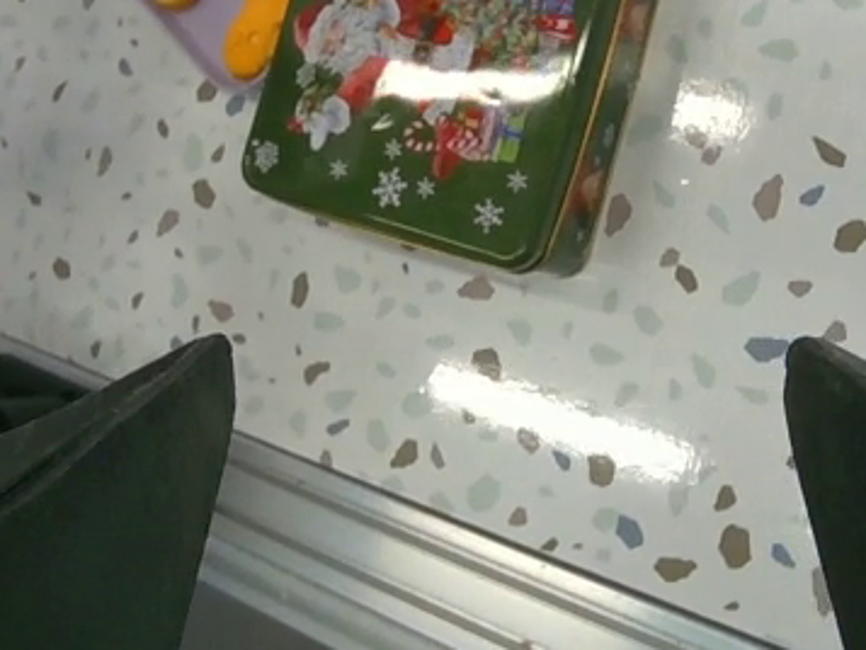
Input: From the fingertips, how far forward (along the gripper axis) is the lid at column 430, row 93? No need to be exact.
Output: About 25 centimetres.
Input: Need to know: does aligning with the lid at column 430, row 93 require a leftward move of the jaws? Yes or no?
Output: Yes.
